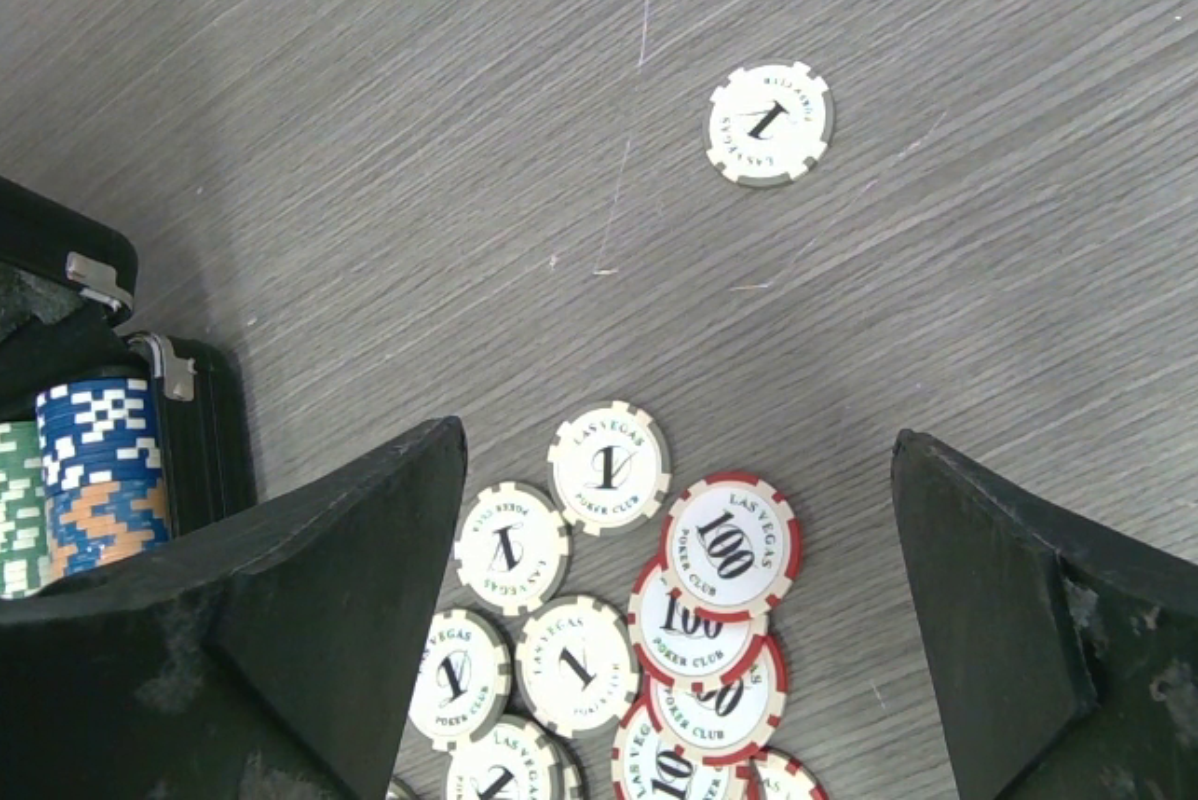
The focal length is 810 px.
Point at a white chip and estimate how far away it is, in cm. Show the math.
Location: (511, 539)
Endpoints: (475, 591), (553, 503)
Size in pixels = √((553 - 475)² + (591 - 503)²) = 118 px
Actual size ≈ 3.7 cm
Depth = focal length · actual size / size in pixels = 810 · 3.7 / 118 = 25.4 cm
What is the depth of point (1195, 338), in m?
0.20
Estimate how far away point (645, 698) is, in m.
0.22
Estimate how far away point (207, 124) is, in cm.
31.9
